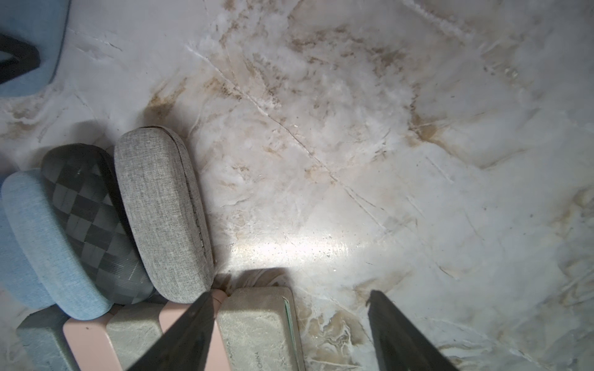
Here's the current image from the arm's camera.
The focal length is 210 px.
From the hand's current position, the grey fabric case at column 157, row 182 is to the left.
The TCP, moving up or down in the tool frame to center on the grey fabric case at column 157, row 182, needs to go 1.3 centimeters up.
